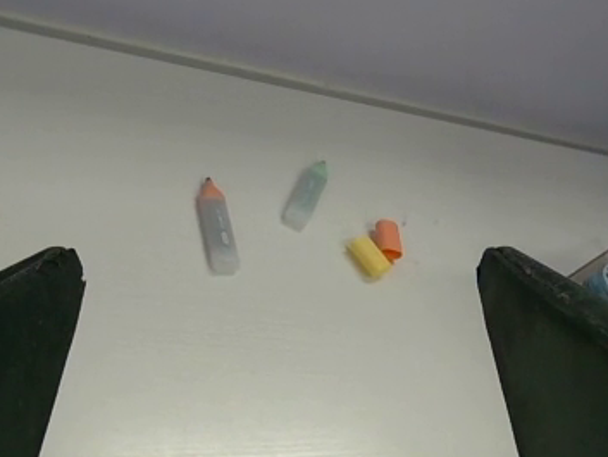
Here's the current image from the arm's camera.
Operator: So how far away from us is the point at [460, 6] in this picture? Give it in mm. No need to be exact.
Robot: 787
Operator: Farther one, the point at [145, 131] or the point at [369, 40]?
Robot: point at [369, 40]
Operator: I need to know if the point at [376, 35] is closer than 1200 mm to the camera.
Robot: yes
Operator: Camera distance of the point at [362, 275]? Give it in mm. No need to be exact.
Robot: 632
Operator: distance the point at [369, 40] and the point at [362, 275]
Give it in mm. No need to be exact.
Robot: 322
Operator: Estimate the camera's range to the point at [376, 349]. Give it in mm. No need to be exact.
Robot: 581
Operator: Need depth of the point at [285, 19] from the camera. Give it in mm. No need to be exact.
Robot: 763
